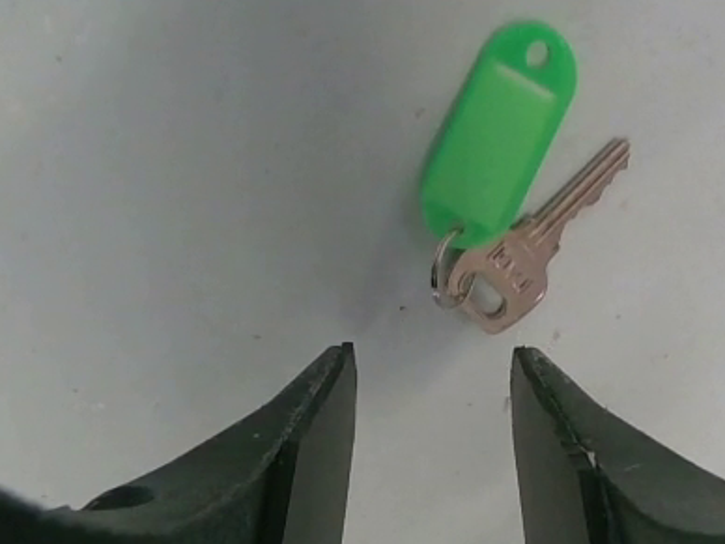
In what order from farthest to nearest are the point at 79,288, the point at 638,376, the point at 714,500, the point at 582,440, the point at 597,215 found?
the point at 638,376, the point at 597,215, the point at 79,288, the point at 582,440, the point at 714,500

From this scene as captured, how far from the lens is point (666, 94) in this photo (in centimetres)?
16.1

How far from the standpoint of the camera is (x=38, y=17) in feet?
0.414

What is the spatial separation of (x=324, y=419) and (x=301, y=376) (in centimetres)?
1.9

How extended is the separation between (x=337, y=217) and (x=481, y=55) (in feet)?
0.144

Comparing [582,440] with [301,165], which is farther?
[301,165]

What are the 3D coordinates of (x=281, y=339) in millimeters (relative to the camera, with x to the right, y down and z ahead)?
(-17, 14, 157)

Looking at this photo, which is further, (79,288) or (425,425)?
(425,425)

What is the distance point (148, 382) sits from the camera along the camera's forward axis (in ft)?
0.501

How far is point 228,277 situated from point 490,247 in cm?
5.6

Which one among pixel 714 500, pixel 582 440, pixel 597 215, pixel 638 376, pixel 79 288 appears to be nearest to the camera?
pixel 714 500

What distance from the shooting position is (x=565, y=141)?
15.9 centimetres

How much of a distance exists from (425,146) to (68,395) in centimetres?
8.7

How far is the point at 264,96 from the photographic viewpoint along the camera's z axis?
0.457 ft

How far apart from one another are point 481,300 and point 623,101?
55mm

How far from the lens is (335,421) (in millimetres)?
120

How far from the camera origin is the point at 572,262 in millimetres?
170

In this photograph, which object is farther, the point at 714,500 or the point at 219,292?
the point at 219,292

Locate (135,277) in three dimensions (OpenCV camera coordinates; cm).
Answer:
(-4.3, 0.1, 14.5)

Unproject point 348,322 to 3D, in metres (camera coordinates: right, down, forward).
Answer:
(-0.003, 0.011, 0.160)

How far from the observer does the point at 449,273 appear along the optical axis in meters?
0.161

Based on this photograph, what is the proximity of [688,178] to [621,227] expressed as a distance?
0.021 metres

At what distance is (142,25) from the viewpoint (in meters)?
0.130
